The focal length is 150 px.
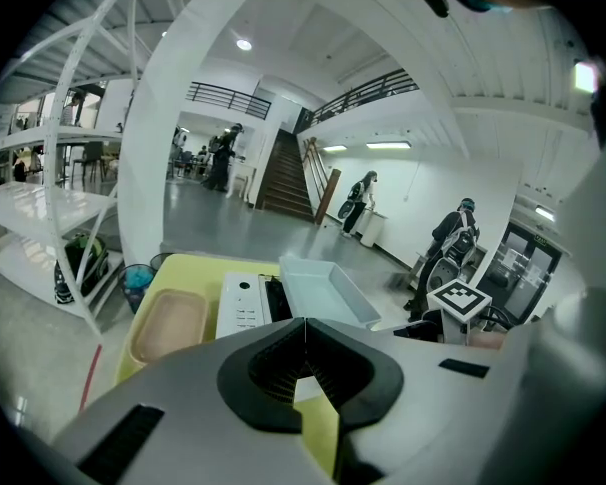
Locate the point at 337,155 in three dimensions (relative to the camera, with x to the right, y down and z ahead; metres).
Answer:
(1.191, -3.034, 4.772)

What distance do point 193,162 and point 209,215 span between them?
4.284m

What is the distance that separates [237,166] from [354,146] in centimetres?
353.1

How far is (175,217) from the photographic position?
1496 mm

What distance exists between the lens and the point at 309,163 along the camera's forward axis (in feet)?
14.160

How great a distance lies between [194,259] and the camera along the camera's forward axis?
16.86 inches

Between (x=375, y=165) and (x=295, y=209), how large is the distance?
243.3cm

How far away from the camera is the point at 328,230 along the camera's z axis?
3185mm

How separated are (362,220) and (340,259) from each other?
2.005 meters

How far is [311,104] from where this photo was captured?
5.448m

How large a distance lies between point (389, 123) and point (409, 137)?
0.592 meters

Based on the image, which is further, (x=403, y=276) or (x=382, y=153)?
(x=382, y=153)

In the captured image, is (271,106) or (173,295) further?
(271,106)

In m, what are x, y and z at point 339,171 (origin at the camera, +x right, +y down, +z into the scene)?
(0.779, -1.528, 3.023)

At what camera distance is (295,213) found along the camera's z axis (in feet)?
10.685

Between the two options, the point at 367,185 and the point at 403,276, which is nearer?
the point at 403,276

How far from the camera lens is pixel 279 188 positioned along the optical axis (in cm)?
340.4

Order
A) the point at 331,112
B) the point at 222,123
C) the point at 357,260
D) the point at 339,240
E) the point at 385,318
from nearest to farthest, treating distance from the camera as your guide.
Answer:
1. the point at 385,318
2. the point at 357,260
3. the point at 339,240
4. the point at 331,112
5. the point at 222,123

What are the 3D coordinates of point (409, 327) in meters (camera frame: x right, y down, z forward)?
(0.123, 0.098, 0.139)

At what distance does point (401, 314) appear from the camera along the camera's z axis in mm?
1698

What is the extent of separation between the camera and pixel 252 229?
6.334 feet

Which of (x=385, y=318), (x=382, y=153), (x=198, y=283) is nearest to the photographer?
(x=198, y=283)

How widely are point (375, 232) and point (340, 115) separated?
3.124 metres
